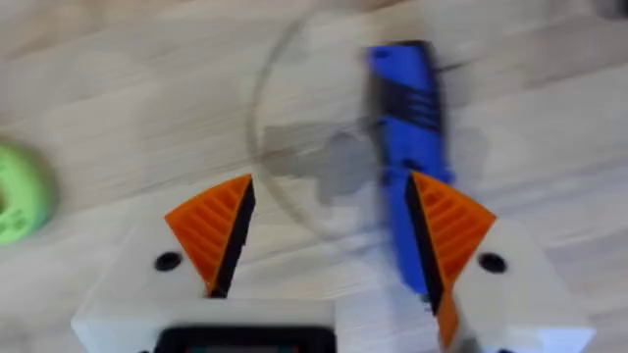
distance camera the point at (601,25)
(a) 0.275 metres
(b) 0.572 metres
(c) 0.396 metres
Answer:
a
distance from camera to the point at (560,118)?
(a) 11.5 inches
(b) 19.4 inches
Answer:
a
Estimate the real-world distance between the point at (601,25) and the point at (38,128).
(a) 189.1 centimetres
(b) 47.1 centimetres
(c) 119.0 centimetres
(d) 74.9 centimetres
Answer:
b
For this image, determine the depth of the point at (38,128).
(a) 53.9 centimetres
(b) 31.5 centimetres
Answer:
b
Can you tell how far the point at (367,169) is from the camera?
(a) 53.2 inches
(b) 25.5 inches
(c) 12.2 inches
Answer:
c
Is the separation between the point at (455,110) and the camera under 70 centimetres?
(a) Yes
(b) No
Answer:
a
